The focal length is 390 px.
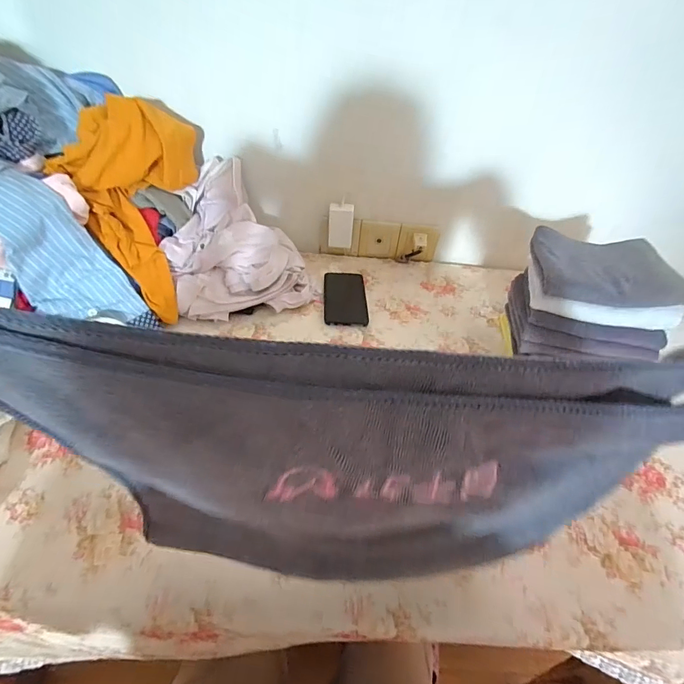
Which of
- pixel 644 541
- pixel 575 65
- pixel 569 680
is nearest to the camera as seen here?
pixel 644 541

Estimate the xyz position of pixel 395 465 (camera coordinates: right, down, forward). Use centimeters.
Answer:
(2.2, 5.1, 16.2)

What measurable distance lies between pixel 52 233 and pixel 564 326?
722mm

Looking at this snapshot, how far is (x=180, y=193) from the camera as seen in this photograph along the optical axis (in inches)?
28.15

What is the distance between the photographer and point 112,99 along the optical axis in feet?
1.971

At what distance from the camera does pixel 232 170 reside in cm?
72.9

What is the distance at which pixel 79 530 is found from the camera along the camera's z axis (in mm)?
409

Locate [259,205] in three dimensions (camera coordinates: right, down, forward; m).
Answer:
(-0.172, -0.285, 0.817)

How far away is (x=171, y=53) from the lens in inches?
27.60

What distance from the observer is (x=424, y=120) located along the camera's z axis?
2.421ft

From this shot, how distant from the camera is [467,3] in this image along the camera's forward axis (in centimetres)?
61.5

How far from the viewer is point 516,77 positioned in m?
0.662

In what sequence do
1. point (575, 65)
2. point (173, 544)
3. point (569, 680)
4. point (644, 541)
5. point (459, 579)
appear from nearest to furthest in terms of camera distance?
1. point (173, 544)
2. point (459, 579)
3. point (644, 541)
4. point (575, 65)
5. point (569, 680)

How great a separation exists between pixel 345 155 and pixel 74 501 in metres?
0.712

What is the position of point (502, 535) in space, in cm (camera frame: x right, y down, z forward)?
(10.6, 12.7, 25.7)

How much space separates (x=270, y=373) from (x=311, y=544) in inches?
10.47

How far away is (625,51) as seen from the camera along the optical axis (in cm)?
57.6

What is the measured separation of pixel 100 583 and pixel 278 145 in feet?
2.379

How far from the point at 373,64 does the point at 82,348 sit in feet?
2.473

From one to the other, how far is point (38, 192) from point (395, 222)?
0.615 m

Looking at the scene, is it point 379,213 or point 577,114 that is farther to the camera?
point 379,213

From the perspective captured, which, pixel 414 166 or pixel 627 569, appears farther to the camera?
pixel 414 166
